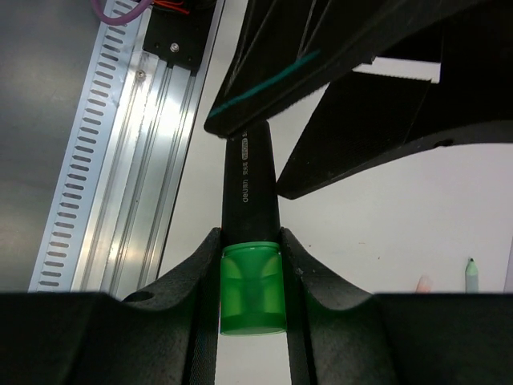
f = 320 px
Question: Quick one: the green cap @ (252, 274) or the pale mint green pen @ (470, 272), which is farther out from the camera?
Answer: I think the pale mint green pen.

